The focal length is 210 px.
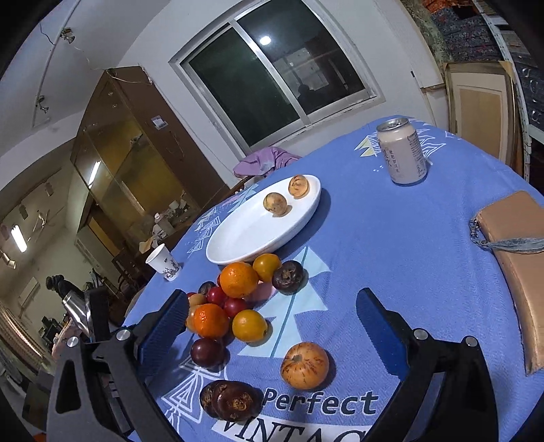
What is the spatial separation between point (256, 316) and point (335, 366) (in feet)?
0.32

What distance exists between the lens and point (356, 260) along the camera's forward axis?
0.732ft

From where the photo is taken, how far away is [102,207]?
1.68 metres

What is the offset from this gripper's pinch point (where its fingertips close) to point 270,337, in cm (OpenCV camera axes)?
(-0.4, 7.7, 7.7)

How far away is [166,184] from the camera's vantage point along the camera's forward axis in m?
1.37

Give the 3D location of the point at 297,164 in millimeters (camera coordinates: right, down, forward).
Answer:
(76, -211, 626)

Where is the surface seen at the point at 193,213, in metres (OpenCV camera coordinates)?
(-0.564, -0.131, 1.404)

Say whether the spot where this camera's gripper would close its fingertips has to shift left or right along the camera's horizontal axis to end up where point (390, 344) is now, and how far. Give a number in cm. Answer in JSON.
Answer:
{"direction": "right", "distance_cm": 4.7}

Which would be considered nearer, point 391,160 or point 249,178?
point 391,160

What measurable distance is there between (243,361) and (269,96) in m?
1.62

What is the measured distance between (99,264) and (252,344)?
4696 mm

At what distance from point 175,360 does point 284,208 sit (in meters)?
0.33

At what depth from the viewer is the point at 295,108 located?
4.341ft

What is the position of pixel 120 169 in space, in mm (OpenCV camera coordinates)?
(-1289, -528, 1368)

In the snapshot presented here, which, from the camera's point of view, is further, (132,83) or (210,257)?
(132,83)

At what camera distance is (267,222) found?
0.42m

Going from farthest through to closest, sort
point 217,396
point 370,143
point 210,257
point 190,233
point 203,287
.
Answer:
point 190,233, point 370,143, point 210,257, point 203,287, point 217,396

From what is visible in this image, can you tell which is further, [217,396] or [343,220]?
[343,220]

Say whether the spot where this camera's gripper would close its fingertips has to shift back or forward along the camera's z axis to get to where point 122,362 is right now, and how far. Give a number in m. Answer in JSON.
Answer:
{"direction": "back", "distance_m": 0.083}

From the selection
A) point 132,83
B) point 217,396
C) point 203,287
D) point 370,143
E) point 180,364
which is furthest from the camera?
point 132,83

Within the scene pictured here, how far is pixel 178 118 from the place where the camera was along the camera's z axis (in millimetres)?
1393

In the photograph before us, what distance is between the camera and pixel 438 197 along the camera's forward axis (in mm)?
207

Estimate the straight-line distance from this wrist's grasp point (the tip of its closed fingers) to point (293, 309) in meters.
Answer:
0.11

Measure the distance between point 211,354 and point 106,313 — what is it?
5.64 inches

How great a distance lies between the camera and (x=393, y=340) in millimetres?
66

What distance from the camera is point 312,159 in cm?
58.2

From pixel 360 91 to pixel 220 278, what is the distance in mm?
1532
